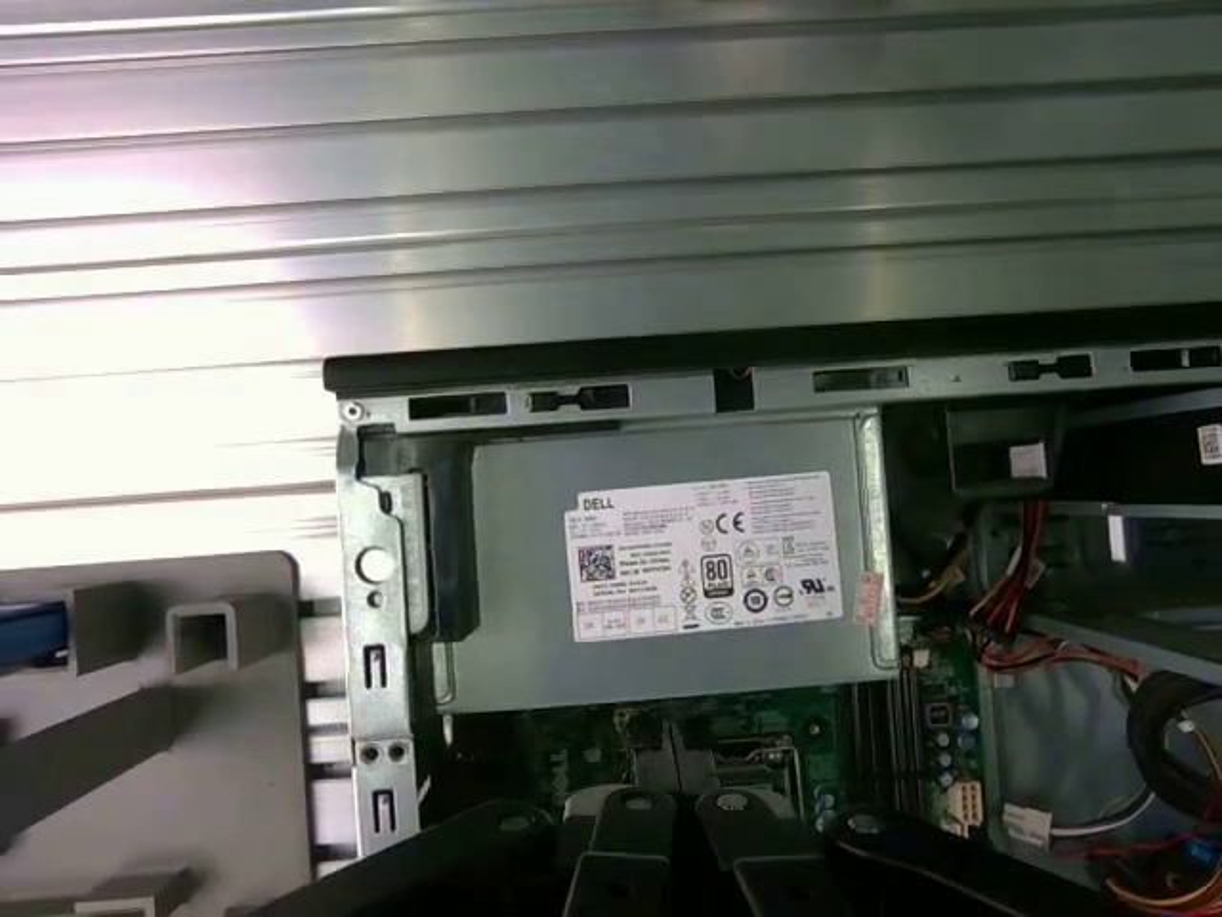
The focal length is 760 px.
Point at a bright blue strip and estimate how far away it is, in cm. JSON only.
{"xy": [29, 637], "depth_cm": 30.7}
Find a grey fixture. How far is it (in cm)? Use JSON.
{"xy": [155, 747], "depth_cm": 34.9}
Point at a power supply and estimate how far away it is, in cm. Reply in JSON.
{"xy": [669, 575], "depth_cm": 21.6}
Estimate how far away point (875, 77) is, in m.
0.39
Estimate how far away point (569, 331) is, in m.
0.38
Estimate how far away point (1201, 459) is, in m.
0.24
